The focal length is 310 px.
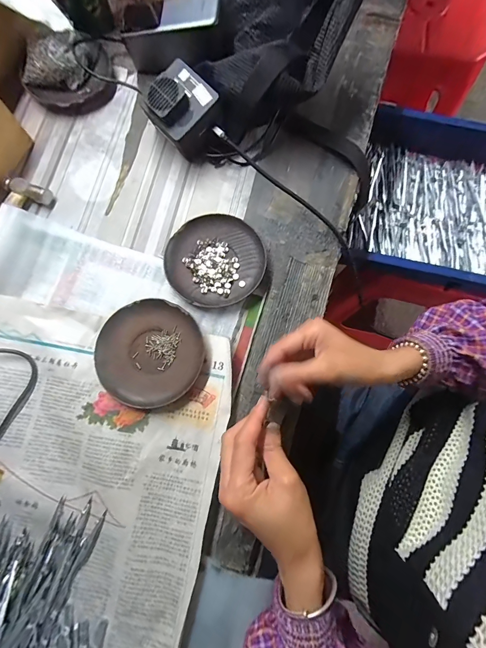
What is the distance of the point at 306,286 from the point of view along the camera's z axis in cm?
37.5

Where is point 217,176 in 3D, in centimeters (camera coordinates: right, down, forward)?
(-3.3, -19.5, 40.7)

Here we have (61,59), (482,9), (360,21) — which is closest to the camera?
(61,59)

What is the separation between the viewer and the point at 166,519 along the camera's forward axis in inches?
12.44

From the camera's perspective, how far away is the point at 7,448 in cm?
32.4

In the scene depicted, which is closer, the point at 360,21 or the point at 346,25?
the point at 346,25

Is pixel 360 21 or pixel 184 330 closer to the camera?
pixel 184 330

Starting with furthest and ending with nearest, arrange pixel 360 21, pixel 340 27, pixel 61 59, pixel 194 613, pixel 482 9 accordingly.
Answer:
pixel 482 9 → pixel 360 21 → pixel 61 59 → pixel 340 27 → pixel 194 613

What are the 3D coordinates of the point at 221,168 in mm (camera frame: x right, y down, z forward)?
(-28, -205, 407)

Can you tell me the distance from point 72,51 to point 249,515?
0.558m

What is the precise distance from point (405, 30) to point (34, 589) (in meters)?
1.098

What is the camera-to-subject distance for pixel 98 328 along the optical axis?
0.358m

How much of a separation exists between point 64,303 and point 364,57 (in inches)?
20.79

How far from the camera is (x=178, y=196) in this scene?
402 mm

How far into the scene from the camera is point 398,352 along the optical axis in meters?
0.308

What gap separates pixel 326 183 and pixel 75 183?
32.4 cm

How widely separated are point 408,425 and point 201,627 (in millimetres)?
313

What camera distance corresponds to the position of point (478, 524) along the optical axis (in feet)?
0.854

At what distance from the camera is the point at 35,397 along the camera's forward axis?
13.30 inches

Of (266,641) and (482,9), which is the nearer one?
(266,641)

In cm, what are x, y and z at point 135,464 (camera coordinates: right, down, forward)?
(-11.5, 14.9, 32.7)

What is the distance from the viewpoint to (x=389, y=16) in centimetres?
44.8

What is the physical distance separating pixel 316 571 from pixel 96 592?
22.7cm
